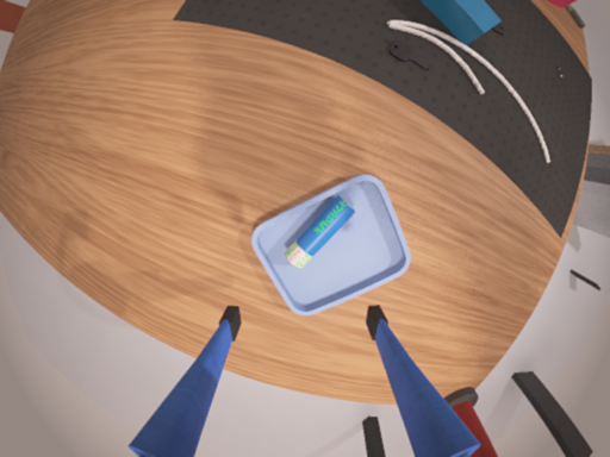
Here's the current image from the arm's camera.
Taken left-right from the claw, the battery at (319,232) is located 1.4 centimetres right.
Taken left-right from the claw, the block at (462,19) is located 15.7 centimetres right.
Taken left-right from the claw, the tray at (344,256) is located 3.9 centimetres right.
Taken left-right from the claw, the spot at pixel (433,204) is located 12.7 centimetres right.
